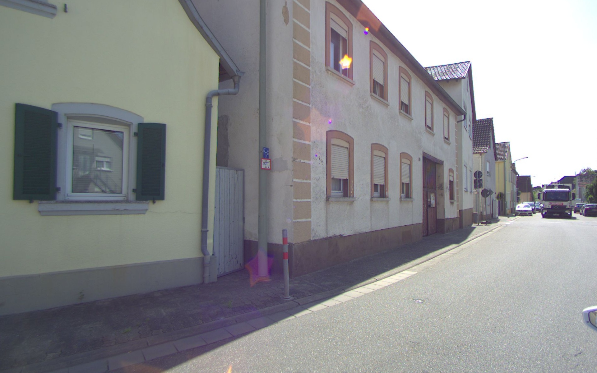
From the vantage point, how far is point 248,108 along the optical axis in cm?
634

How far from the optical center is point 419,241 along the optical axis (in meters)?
10.1

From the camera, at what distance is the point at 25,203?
4.00 metres

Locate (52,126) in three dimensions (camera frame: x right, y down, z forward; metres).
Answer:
(-3.39, -0.81, 4.18)

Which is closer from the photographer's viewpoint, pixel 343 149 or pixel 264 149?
pixel 264 149

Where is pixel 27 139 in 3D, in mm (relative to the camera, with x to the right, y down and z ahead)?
(-3569, -619, 4002)

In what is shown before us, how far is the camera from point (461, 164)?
17.9 metres

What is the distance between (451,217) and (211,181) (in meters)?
13.8

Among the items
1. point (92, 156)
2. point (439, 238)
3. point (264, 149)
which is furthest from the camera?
point (439, 238)

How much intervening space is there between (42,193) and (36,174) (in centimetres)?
24

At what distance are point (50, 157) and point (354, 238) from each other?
19.9 feet

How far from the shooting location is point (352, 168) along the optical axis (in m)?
7.57

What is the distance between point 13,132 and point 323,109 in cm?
507

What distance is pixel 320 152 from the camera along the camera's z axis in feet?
21.3

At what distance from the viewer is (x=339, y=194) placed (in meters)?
7.04

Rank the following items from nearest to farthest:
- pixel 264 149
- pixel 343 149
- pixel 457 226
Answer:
pixel 264 149
pixel 343 149
pixel 457 226

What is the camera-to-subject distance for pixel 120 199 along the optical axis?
4.62 meters

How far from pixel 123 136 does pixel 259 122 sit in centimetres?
231

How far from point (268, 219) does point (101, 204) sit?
9.11 feet

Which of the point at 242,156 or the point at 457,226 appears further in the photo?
the point at 457,226

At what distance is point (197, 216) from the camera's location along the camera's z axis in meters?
5.35

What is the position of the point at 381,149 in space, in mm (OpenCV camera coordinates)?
(2351, -1111, 8924)
